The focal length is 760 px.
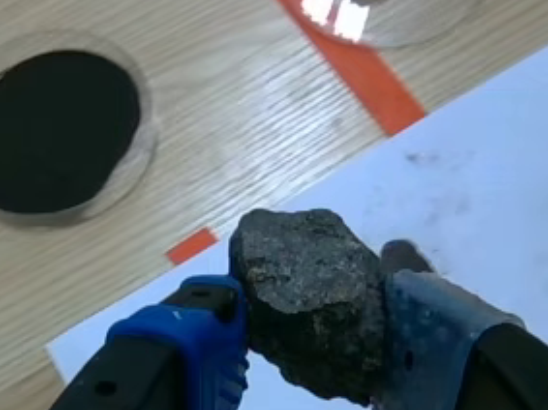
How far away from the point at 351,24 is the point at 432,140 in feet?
0.22

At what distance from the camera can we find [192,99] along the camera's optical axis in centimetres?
33.8

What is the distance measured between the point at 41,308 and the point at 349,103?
154 millimetres

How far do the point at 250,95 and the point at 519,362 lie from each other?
9.63 inches

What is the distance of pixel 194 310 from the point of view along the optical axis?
0.12 m

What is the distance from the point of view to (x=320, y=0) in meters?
0.36

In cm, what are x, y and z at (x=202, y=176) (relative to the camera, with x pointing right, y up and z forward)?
(-3.0, 1.1, 32.0)

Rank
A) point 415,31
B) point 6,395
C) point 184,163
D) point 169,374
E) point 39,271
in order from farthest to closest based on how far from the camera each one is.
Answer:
point 415,31, point 184,163, point 39,271, point 6,395, point 169,374

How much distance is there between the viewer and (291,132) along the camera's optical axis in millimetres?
329

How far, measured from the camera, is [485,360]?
0.11m

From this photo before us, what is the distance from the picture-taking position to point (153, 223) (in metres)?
0.31

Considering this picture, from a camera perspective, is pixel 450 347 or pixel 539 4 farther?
pixel 539 4

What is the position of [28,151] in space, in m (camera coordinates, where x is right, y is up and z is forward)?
(-0.104, 0.022, 0.323)

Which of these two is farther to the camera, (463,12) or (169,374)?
(463,12)

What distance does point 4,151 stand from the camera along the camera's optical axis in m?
0.32

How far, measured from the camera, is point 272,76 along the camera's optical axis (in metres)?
0.34

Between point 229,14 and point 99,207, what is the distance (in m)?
0.11

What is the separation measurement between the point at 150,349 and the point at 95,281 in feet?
0.64

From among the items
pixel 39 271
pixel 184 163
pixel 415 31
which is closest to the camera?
pixel 39 271

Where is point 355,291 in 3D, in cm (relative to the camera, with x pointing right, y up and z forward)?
(1.5, -1.6, 14.0)

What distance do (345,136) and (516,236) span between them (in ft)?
0.26

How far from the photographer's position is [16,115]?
0.33 m

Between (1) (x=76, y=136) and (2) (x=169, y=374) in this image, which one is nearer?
(2) (x=169, y=374)
